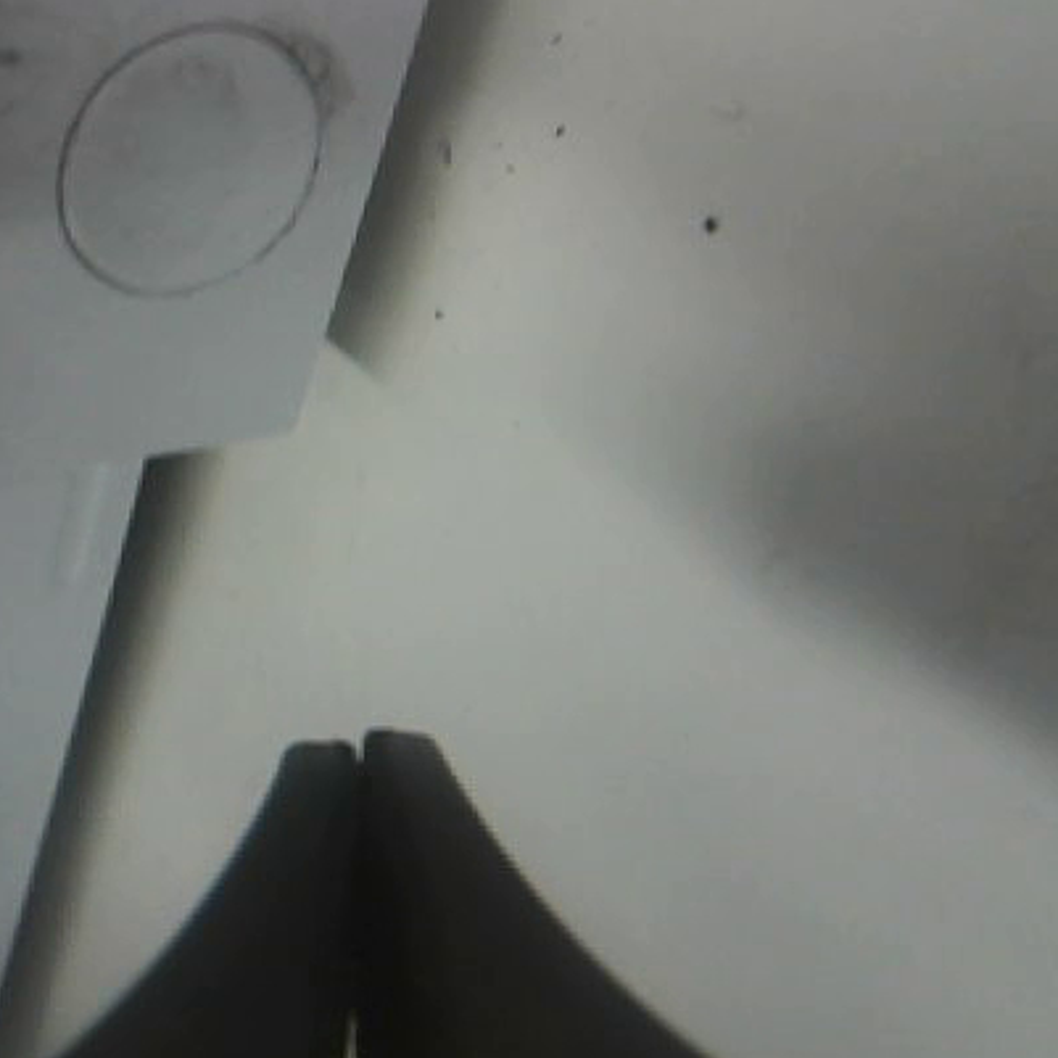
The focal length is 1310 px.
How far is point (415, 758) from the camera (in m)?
0.11
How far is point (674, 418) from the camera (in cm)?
16.2
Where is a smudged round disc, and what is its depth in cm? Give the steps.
Location: (196, 162)
Opposite edges: (87, 264), (289, 63)
Size in pixels = √((289 − 87)² + (264 − 63)²) = 285 px
Physical size ≈ 3.4 cm
Depth = focal length × physical size ÷ size in pixels = 1310 × 3.4 ÷ 285 = 15.6 cm
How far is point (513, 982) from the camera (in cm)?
7.8
